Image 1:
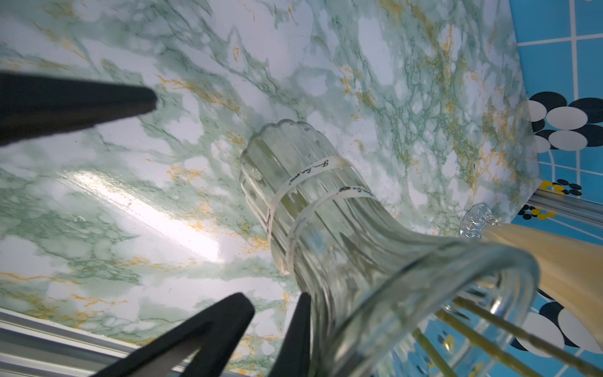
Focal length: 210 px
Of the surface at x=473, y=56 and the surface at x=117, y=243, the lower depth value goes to the surface at x=117, y=243.
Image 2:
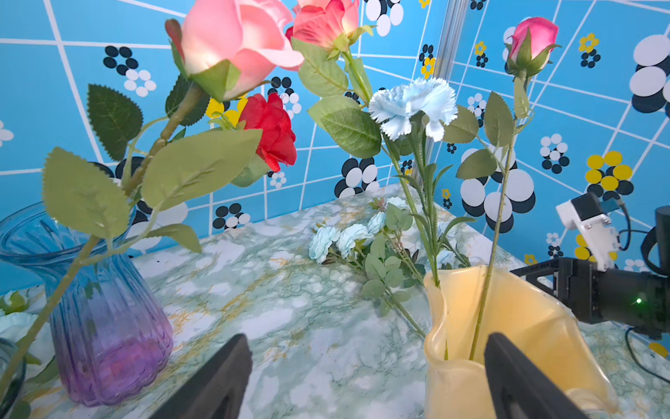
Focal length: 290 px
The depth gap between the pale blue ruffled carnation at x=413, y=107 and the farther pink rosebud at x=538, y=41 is 3 in.
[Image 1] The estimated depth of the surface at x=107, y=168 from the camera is 8 in.
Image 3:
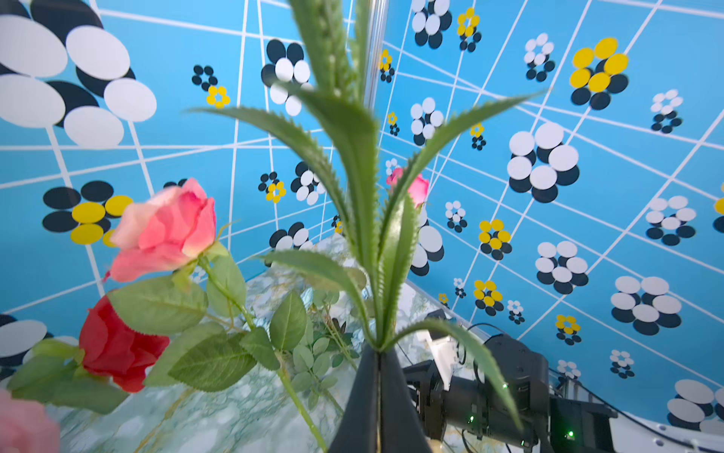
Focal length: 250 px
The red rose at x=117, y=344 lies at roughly 8 in from the camera.
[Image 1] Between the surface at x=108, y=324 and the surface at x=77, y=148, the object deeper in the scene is the surface at x=108, y=324.
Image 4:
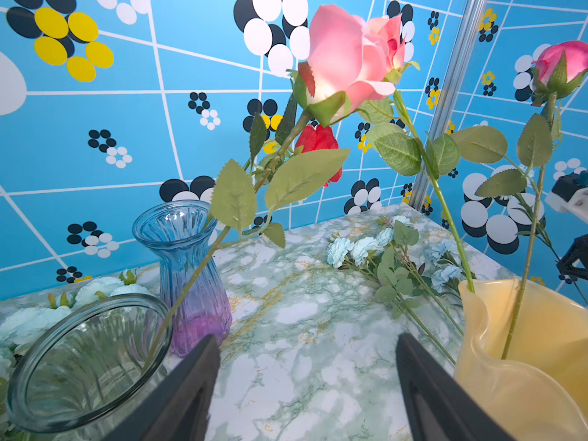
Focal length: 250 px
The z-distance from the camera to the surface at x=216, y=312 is 16 in.
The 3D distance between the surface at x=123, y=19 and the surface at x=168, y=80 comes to 4 in.
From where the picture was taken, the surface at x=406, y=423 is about 14 in away.
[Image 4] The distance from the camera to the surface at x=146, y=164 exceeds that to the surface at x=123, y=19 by 4 in.
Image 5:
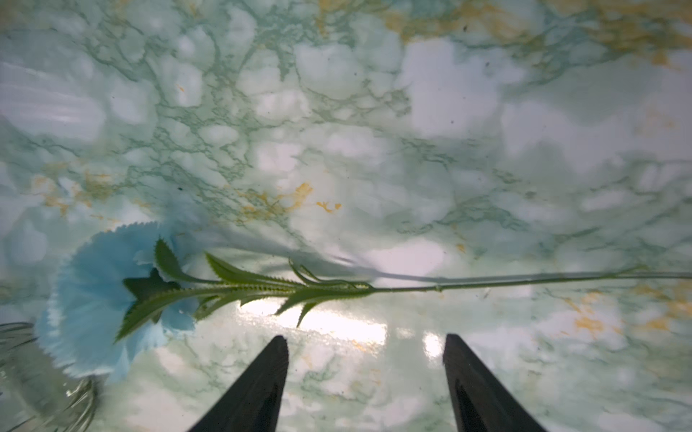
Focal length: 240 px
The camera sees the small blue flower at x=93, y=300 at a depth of 4 in.
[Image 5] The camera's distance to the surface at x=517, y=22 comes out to 4 in.
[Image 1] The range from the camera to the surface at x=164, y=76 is 8 in.
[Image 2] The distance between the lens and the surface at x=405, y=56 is 27 in.
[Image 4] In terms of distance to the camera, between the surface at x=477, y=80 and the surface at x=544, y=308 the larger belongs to the surface at x=477, y=80.
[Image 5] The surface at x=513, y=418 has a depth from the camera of 2 in.
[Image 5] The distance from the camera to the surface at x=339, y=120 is 5 in.
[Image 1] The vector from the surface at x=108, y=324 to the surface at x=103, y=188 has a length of 6 in.
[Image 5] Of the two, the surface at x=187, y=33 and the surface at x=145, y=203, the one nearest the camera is the surface at x=187, y=33.
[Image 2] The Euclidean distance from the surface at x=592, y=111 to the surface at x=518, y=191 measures 9 in.
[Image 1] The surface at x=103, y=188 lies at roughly 8 in from the camera.
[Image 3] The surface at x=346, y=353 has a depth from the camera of 22 in.
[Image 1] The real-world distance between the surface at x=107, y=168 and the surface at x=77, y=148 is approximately 1 in.
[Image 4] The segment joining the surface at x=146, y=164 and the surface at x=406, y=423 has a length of 23 in.
